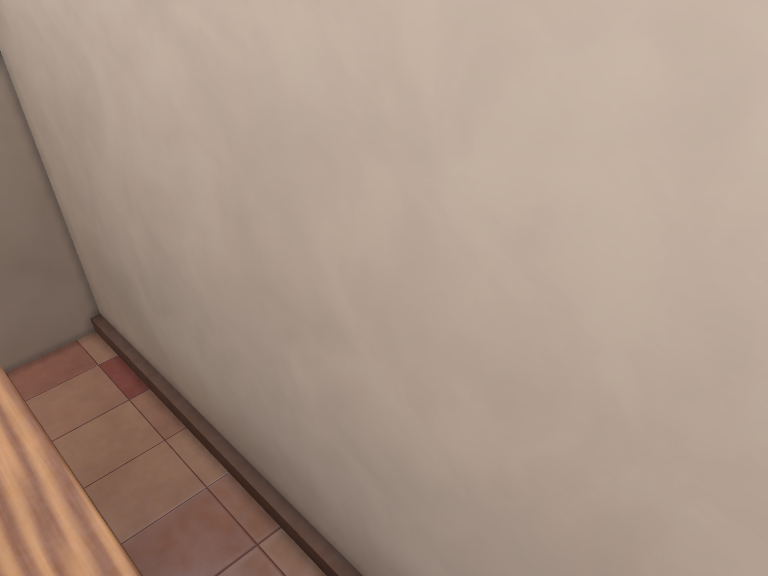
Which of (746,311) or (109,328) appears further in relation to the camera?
(109,328)

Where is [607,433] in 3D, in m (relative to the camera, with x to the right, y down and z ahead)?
(0.305, 0.199, 0.883)

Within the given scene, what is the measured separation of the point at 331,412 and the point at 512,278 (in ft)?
2.57

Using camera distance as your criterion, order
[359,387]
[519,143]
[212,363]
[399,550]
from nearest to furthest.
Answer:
[519,143] → [359,387] → [399,550] → [212,363]

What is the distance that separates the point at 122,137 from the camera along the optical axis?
5.965 ft

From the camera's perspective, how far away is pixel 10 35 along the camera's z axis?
7.281 ft

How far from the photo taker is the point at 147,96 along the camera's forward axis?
1.56 metres

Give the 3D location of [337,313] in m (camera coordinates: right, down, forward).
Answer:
(-0.094, 0.052, 1.313)

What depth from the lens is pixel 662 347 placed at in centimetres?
75.5

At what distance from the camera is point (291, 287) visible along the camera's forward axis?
142.0 centimetres

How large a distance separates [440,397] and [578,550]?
1.089ft

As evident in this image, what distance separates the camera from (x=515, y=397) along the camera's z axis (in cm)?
99.9

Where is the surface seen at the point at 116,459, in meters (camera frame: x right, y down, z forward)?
(-0.997, 0.639, 2.411)

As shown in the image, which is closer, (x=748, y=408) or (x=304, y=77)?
(x=748, y=408)

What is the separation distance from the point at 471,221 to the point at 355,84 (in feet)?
0.90

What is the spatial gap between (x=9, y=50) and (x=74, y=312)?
1181 millimetres

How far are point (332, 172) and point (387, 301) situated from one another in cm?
24.6

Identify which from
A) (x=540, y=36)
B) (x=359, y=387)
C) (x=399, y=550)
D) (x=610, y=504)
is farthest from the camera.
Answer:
(x=399, y=550)

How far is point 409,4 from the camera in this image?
821 mm

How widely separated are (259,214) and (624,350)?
2.779 feet

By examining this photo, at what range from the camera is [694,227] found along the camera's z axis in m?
0.66

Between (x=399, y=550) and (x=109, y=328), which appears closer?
(x=399, y=550)

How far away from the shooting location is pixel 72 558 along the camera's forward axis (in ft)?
3.94
